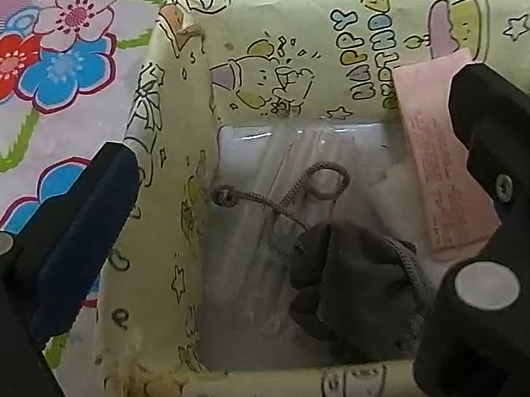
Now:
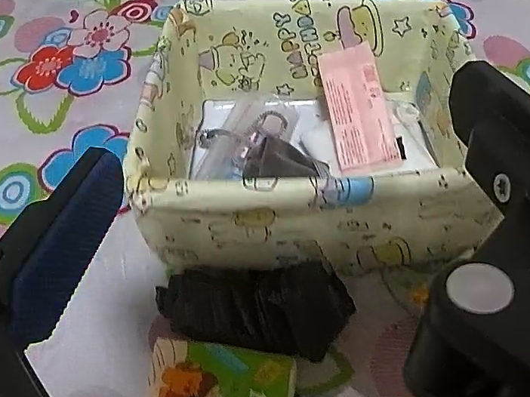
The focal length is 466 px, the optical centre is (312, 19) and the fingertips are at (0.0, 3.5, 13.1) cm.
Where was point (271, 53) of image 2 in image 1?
[323, 67]
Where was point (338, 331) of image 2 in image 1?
out of view
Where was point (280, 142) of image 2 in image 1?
[349, 230]
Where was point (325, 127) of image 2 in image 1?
[403, 174]
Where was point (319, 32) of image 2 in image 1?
[399, 36]
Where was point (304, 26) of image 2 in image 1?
[378, 28]
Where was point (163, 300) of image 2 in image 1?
out of view
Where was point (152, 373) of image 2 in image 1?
out of view
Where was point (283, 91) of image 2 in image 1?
[336, 115]
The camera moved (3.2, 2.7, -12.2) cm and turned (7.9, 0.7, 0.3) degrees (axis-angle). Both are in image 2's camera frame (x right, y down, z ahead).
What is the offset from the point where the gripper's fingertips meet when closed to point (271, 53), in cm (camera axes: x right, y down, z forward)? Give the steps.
In image 1: (323, 67)
Lens distortion: small
Without the rotation = (323, 67) rotated by (-7.9, -0.7, -0.3) degrees = (318, 133)
Parallax in y = 133 − 53 = 80 px
Pixels from centre = 133 − 19 = 114 px
Depth = (focal length × move down − pixels from centre × move ahead) ÷ parallax = (466 × 2.7 − 114 × (-12.2)) ÷ 80 = (1258.2 − (-1390.8)) ÷ 80 = 2649 ÷ 80 = 33.1 cm
Right of the camera = (x − centre x) × depth ÷ focal length = (271 − 312) × 33.1 ÷ 466 = -2.9 cm
Down from the camera = (y − centre y) × depth ÷ focal length = (53 − 19) × 33.1 ÷ 466 = 2.4 cm
Offset = (right, down, depth) − fingertips = (-2.9, 2.4, 33.1) − (0.0, 3.5, 13.1) = (-2.9, -1.1, 20.0) cm
If I closed now, would that point be between the fingertips? no
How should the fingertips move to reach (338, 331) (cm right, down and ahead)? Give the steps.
In image 1: out of view, so can't triangulate
Depth ≈ 19.9 cm
Right of the camera ≈ 1.3 cm
Down from the camera ≈ 15.9 cm
Offset = (right, down, depth) − fingertips = (1.3, 15.9, 19.9) − (0.0, 3.5, 13.1) = (1.3, 12.4, 6.8) cm
If I closed now, would that point be between the fingertips? no
